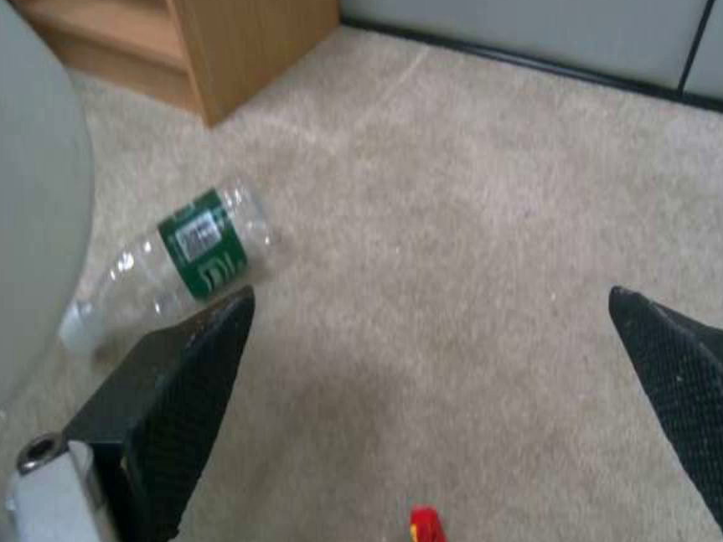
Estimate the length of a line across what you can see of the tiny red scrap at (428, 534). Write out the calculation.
True span ≈ 2.2 cm
Edges: (409, 534), (445, 534)
Span in pixels = 445 - 409 = 36 px
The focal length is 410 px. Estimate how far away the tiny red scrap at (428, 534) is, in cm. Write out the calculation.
Depth = focal length × true span / span in pixels = 410 × 2.2 / 36 = 25.1 cm
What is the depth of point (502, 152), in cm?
48.0
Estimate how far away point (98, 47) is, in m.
0.60
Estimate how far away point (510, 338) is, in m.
0.32
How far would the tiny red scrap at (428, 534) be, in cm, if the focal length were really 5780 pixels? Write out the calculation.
Depth = focal length × true span / span in pixels = 5780 × 2.2 / 36 = 353.2 cm
